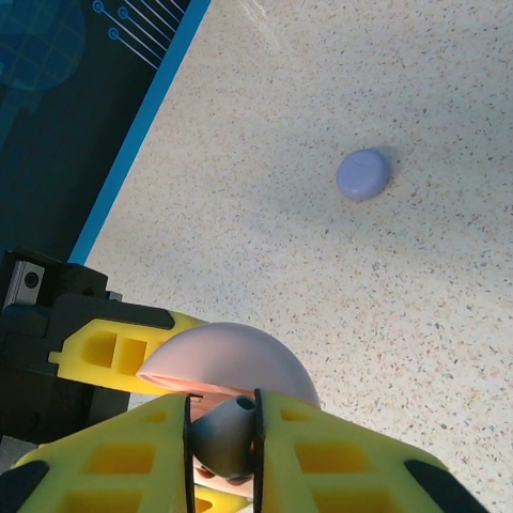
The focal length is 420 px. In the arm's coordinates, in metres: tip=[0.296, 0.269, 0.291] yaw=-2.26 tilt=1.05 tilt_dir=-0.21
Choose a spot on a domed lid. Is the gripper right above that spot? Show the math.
Domed lid: pixel (232, 358)
Going straight down, the gripper lands at: (223, 416)
Offset right in the image ≈ -0.008 m (measured parallel to the ground, though from here the point appears right of the landing spot)
Offset up in the image ≈ 0.016 m
Image right, in the arm's axes = (cos(yaw), sin(yaw)) = (cos(-2.26), sin(-2.26)) = (-0.636, -0.772)
Image up, in the arm's axes = (-sin(yaw), cos(yaw)) = (0.772, -0.636)
Move = offset right * image right + offset up * image up = -0.008 * (-0.636, -0.772) + 0.016 * (0.772, -0.636) = (0.017, -0.004) m
Goal = tip + move = (0.296, 0.269) + (0.017, -0.004) = (0.313, 0.265) m
Length of the move = sqrt(0.017^2 + (-0.004)^2) = 0.017 m
Lined up (within 0.02 m)? 0.017 < 0.02, so yes
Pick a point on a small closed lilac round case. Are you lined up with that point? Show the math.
Small closed lilac round case: pixel (363, 173)
Going straight down, the gripper lands at: (223, 416)
Offset right in the image ≈ -0.037 m (measured parallel to the ground, though from here the point appears right of the landing spot)
Offset up in the image ≈ 0.225 m
Image right, in the arm's axes = (cos(yaw), sin(yaw)) = (cos(-2.26), sin(-2.26)) = (-0.636, -0.772)
Image up, in the arm's axes = (-sin(yaw), cos(yaw)) = (0.772, -0.636)
Move = offset right * image right + offset up * image up = -0.037 * (-0.636, -0.772) + 0.225 * (0.772, -0.636) = (0.197, -0.115) m
Goal = tip + move = (0.296, 0.269) + (0.197, -0.115) = (0.493, 0.154) m
Length of the move = sqrt(0.197^2 + (-0.115)^2) = 0.228 m
Lined up (within 0.02 m)? 0.228 >= 0.02, so no
